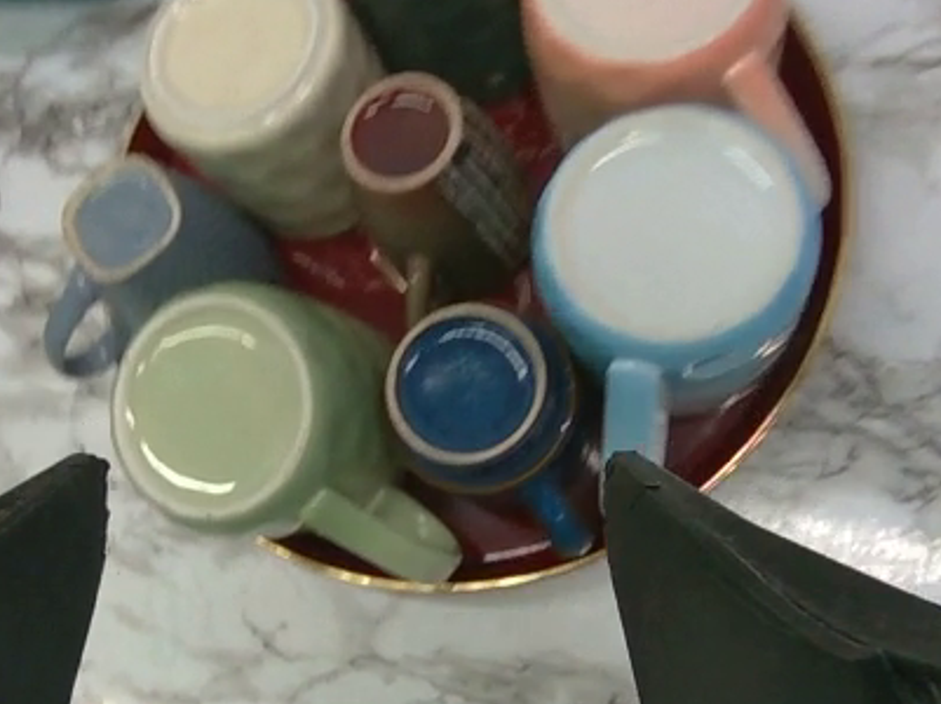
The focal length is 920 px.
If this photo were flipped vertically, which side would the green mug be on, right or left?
Left.
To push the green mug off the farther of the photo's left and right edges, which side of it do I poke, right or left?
Left.
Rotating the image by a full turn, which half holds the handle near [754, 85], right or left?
Right.
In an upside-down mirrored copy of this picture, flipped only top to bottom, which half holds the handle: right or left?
Right.
